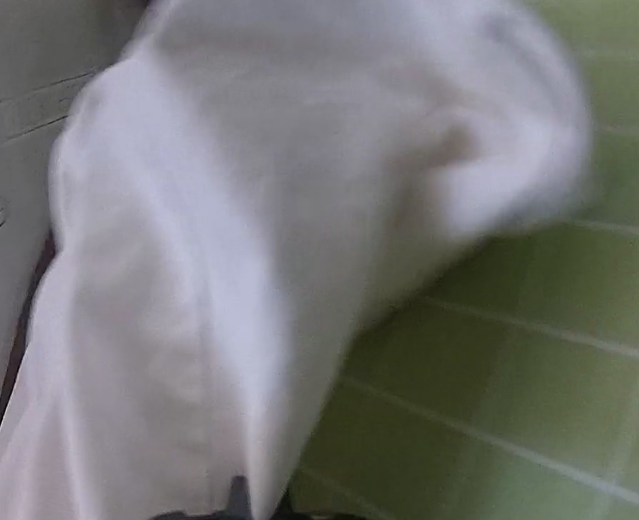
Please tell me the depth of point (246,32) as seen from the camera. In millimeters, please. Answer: 161
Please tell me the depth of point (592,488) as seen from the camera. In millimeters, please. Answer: 114
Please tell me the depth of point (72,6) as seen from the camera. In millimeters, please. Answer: 443
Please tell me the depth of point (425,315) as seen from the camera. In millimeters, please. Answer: 178
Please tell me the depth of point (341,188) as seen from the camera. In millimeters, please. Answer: 136
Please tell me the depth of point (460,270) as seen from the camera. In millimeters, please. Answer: 176
